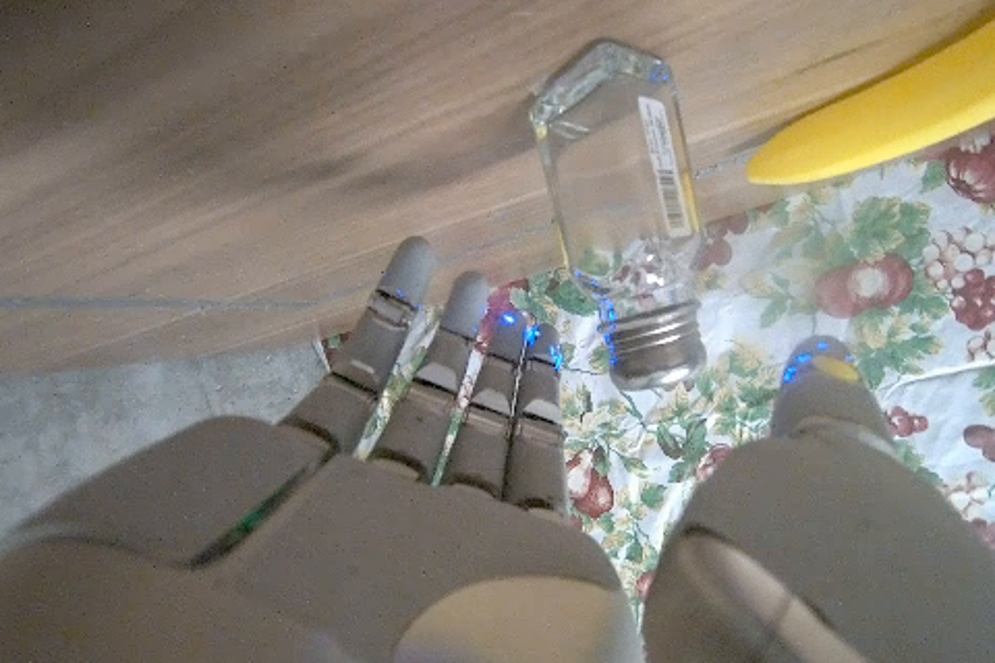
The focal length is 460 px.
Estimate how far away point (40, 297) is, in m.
0.22
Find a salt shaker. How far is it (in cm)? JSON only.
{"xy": [614, 214], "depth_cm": 14.0}
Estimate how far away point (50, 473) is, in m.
0.40
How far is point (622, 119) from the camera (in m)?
0.14
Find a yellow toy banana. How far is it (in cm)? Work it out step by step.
Position in the image: (960, 79)
Opposite edges: (941, 48), (985, 126)
Size in the image = √((985 - 941)² + (126 - 48)²) = 90 px
Real size ≈ 3.7 cm
Depth = focal length · real size / size in the image = 460 · 3.7 / 90 = 18.9 cm
